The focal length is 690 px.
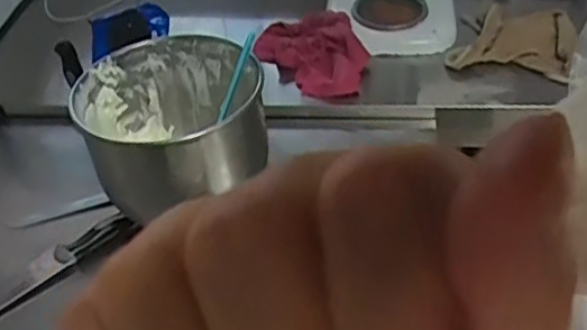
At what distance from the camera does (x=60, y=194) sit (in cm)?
147.6

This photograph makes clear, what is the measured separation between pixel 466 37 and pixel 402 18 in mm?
191

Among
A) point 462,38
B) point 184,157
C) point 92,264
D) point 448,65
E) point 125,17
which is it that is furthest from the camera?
point 462,38

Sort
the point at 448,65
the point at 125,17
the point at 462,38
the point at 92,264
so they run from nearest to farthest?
the point at 92,264, the point at 125,17, the point at 448,65, the point at 462,38

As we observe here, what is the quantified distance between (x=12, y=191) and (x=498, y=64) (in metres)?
1.038

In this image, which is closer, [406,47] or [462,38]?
[406,47]

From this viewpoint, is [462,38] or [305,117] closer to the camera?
[305,117]

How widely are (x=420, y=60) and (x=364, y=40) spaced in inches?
4.34

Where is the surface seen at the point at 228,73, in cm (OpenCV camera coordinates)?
(-8.8, -12.4, 93.9)

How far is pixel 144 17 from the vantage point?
43.37 inches

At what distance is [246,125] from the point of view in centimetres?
82.9

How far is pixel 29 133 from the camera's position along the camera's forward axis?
1.384 meters

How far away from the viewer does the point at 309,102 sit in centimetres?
117.4

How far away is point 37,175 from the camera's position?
1458 millimetres

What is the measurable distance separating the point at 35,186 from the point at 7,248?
245mm

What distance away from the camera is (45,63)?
130.0 cm

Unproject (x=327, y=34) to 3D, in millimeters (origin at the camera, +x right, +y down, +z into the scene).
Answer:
(61, -236, 1247)

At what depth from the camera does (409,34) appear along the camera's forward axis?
1271mm

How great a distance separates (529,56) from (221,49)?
54.0cm

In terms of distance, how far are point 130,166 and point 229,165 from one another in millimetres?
121

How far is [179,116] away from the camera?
3.262ft

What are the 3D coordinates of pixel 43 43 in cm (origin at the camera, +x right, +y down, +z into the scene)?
(-46.8, -22.8, 129.8)

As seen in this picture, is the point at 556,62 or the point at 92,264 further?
the point at 556,62
